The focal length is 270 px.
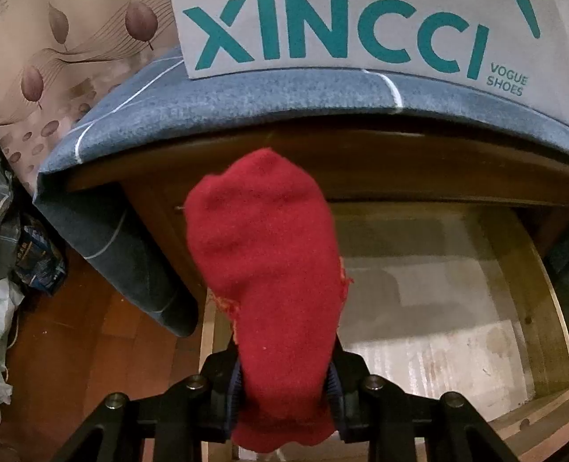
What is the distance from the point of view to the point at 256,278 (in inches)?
3.03

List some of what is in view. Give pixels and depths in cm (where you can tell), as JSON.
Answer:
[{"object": "white shoe box", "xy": [376, 9]}, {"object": "wooden drawer", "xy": [554, 305]}, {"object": "blue cloth", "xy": [243, 106], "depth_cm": 8.2}]

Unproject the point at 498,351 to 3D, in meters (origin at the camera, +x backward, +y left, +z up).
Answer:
(-0.208, -0.238, -0.125)

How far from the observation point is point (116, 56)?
0.33m

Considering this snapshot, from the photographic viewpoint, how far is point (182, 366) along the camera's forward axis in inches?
18.03

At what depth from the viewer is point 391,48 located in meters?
0.11

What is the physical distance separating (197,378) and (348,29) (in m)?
0.16

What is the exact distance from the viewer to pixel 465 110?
3.05 inches

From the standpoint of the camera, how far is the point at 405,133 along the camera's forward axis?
0.10m

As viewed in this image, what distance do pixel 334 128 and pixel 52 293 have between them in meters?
0.90

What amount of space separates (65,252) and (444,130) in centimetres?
97.5

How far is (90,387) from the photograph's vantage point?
1.367 ft

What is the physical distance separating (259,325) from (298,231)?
3.0 cm

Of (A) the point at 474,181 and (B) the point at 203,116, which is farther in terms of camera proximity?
(A) the point at 474,181

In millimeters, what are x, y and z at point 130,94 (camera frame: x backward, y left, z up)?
(-128, 90, 83)

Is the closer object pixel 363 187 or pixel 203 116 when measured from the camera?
pixel 203 116

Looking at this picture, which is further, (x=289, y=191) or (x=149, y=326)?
(x=149, y=326)

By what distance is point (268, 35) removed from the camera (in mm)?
109
